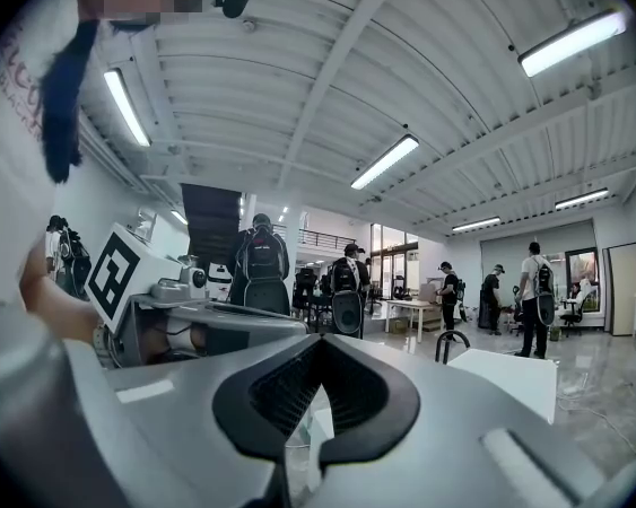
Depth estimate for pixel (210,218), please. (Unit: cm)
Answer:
around 341.5 centimetres
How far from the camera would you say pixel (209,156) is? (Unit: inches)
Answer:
around 88.6 inches
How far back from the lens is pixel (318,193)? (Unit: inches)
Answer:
around 130.2 inches
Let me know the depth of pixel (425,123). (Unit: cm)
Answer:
around 140.6 centimetres
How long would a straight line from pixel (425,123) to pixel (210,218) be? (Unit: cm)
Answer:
around 413.9 centimetres
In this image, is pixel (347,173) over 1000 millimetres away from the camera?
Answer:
yes
